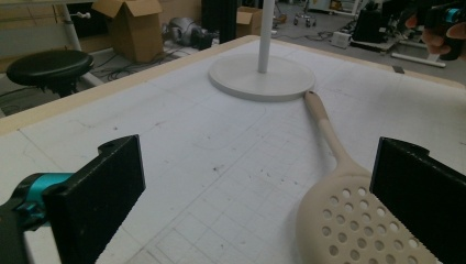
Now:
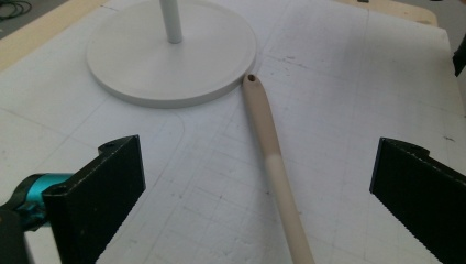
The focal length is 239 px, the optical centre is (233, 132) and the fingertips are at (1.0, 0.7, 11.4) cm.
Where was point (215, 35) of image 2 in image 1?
[288, 72]
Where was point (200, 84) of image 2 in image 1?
[277, 91]
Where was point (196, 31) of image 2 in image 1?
[275, 69]
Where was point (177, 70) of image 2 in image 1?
[263, 84]
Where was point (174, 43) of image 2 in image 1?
[261, 72]
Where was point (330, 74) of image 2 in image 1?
[368, 101]
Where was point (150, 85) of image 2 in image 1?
[246, 88]
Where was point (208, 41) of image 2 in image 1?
[283, 74]
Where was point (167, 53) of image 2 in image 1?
[256, 76]
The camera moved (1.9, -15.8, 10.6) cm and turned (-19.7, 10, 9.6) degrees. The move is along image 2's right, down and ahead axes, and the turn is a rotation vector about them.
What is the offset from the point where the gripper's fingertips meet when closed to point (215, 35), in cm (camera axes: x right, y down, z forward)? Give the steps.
In image 1: (288, 72)
Lens distortion: small
With the camera's turn undone = (288, 72) rotated by (19.7, -10, -9.6) degrees = (231, -32)
Parallax in y = -32 − 35 = -67 px
Pixels from centre = -32 − 132 = -164 px
Depth = (focal length × move down − pixels from centre × move ahead) ÷ parallax = (239 × (-15.8) − (-164) × 10.6) ÷ (-67) = (-3776.2 − (-1738.4)) ÷ (-67) = -2037.8 ÷ (-67) = 30.4 cm
Right of the camera = (x − centre x) × depth ÷ focal length = (215 − 233) × 30.4 ÷ 239 = -2.3 cm
Down from the camera = (y − centre y) × depth ÷ focal length = (35 − 132) × 30.4 ÷ 239 = -12.3 cm
Offset = (right, down, depth) − fingertips = (-2.3, -12.3, 30.4) − (1.0, 0.7, 11.4) = (-3.3, -13.0, 19.0) cm
Between the fingers? no
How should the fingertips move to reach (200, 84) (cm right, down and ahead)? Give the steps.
In image 1: (277, 91)
Lens distortion: small
With the camera's turn undone = (277, 91) rotated by (19.7, -10, -9.6) degrees = (222, -6)
Parallax in y = -6 − 84 = -90 px
Pixels from centre = -6 − 132 = -138 px
Depth = (focal length × move down − pixels from centre × move ahead) ÷ parallax = (239 × (-15.8) − (-138) × 10.6) ÷ (-90) = (-3776.2 − (-1462.8)) ÷ (-90) = -2313.4 ÷ (-90) = 25.7 cm
Right of the camera = (x − centre x) × depth ÷ focal length = (200 − 233) × 25.7 ÷ 239 = -3.5 cm
Down from the camera = (y − centre y) × depth ÷ focal length = (84 − 132) × 25.7 ÷ 239 = -5.2 cm
Offset = (right, down, depth) − fingertips = (-3.5, -5.2, 25.7) − (1.0, 0.7, 11.4) = (-4.5, -5.9, 14.3) cm
Between the fingers? no
